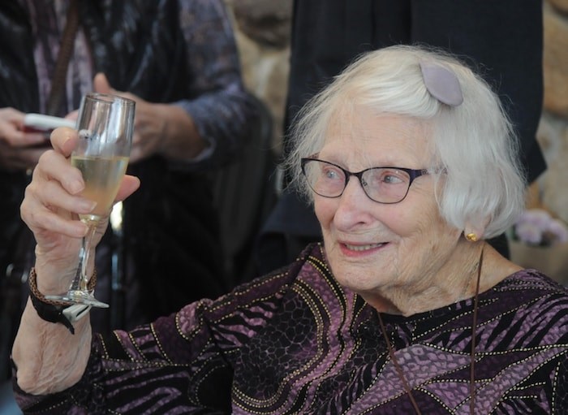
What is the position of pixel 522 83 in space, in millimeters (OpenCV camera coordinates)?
(504, -262, 4012)

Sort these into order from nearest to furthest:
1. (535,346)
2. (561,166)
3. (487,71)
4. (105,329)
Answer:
1. (535,346)
2. (487,71)
3. (105,329)
4. (561,166)

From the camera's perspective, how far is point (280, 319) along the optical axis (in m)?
3.65

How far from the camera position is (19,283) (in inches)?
182

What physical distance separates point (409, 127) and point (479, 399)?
1.56ft

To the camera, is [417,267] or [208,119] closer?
[417,267]

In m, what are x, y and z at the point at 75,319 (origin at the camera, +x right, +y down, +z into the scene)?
(-0.36, 0.19, 3.27)

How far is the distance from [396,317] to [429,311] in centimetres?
8

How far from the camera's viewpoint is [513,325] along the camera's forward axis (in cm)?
322

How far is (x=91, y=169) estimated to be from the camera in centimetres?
300

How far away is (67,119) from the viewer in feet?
14.0

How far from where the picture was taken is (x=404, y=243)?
3.25 m

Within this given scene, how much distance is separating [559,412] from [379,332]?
50cm

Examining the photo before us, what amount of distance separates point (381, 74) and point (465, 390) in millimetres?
584

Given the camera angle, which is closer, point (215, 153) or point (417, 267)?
point (417, 267)

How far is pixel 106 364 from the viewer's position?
3.65 m

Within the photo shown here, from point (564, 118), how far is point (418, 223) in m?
3.37

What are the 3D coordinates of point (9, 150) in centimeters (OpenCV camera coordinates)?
(-66, -14, 455)

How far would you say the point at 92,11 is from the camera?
4750 millimetres

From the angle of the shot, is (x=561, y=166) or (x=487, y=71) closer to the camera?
(x=487, y=71)

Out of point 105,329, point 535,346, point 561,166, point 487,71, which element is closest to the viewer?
point 535,346

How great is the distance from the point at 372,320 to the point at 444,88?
1.56 ft

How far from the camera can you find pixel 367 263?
128 inches
